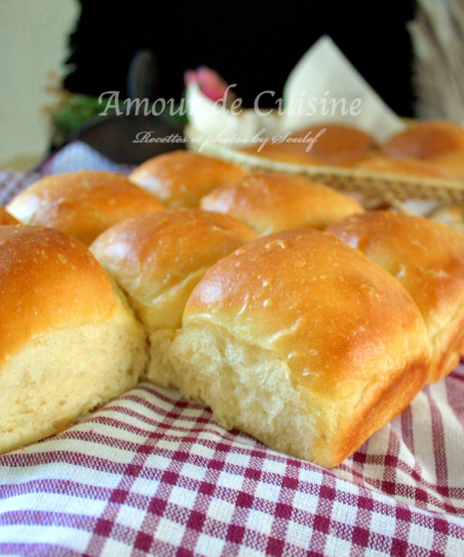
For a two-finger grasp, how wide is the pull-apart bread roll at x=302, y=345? 65 mm
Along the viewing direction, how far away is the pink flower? 525 mm
